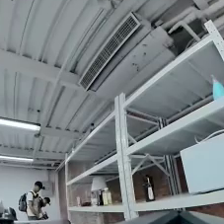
The segment joining point (200, 69) and the pale blue bottle at (218, 89) has a length of 1.2 ft.
The image puts point (179, 43) at a depth of 5.0 ft.
The pale blue bottle at (218, 89) and point (59, 113) differ in depth, and the closer of them is the pale blue bottle at (218, 89).
The distance from the camera to point (200, 69) is 3.0 ft.
As for point (64, 123) and point (178, 41), the farther away is point (64, 123).
